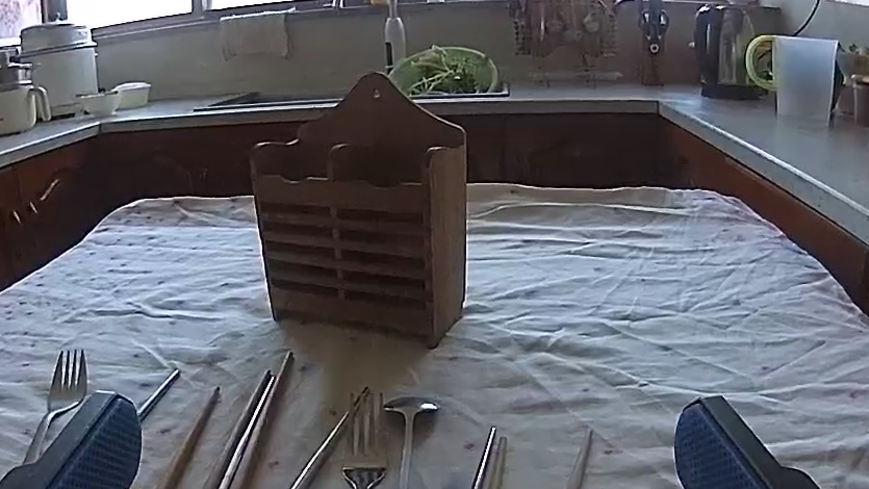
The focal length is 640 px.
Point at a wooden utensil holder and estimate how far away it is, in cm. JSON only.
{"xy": [359, 204], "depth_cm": 44.4}
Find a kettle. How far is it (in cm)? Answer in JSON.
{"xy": [723, 30], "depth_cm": 134.7}
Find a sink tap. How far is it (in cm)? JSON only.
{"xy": [393, 25], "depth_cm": 183.0}
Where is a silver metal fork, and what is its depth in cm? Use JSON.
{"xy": [365, 467], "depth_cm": 31.7}
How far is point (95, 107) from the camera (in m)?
1.725
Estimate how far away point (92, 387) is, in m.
0.393
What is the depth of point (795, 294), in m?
0.454
